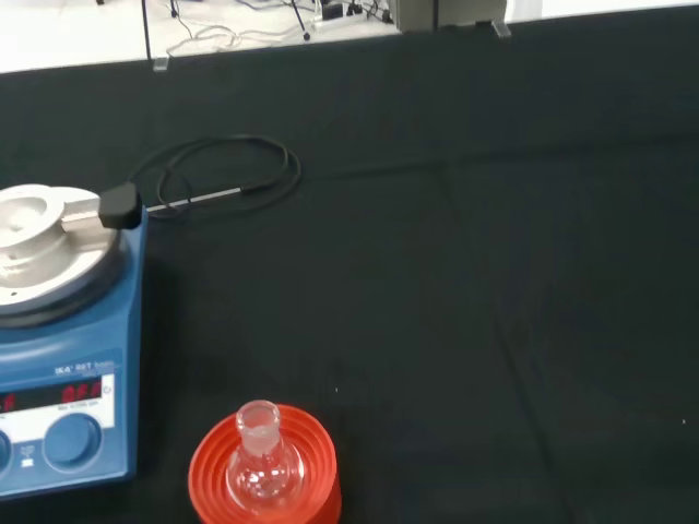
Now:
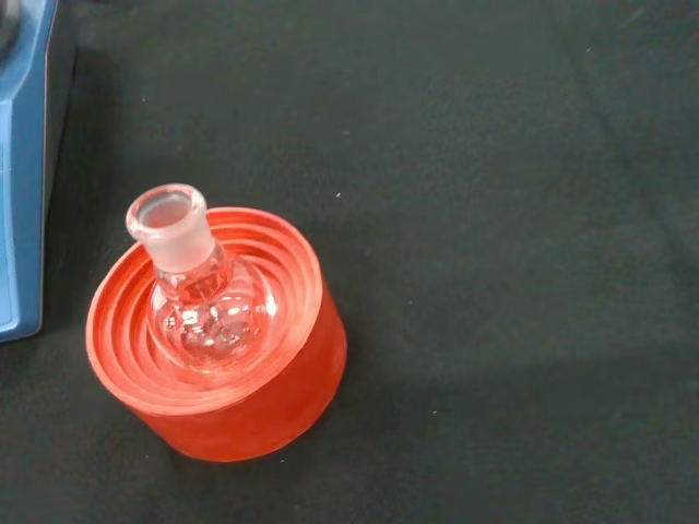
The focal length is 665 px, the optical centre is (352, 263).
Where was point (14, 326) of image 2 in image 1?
[123, 473]
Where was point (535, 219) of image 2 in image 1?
[461, 421]
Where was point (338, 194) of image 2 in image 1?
[336, 389]
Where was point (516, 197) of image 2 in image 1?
[450, 404]
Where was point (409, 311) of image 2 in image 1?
[381, 478]
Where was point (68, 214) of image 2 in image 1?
[148, 390]
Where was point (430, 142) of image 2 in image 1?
[397, 359]
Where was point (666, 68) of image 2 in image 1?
[545, 324]
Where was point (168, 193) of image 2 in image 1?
[260, 407]
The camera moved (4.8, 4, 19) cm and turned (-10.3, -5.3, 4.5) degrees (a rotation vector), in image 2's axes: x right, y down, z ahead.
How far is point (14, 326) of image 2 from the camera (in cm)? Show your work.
Match in image 1: (123, 473)
Lens distortion: small
With the camera's turn undone = (123, 473) rotated by (10.3, 5.3, -4.5) degrees = (209, 357)
Disparity in x = 209 - 14 = 195 px
Pixels from centre = 209 - 352 = -143 px
Depth = (focal length * move right - pixels from centre * move ahead) / disparity = (665 * 4.8 - (-143) * 19) / 195 = (3192 - (-2717)) / 195 = 5909 / 195 = 30.3 cm
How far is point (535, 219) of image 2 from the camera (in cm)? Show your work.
Match in image 1: (461, 421)
Lens distortion: small
With the camera's turn undone = (461, 421) rotated by (10.3, 5.3, -4.5) degrees = (529, 289)
Disparity in y = 289 - 219 = 70 px
Pixels from centre = 289 - 263 = 26 px
Depth = (focal length * move down - pixels from centre * move ahead) / disparity = (665 * 4 - 26 * 19) / 70 = (2660 - 494) / 70 = 2166 / 70 = 30.9 cm
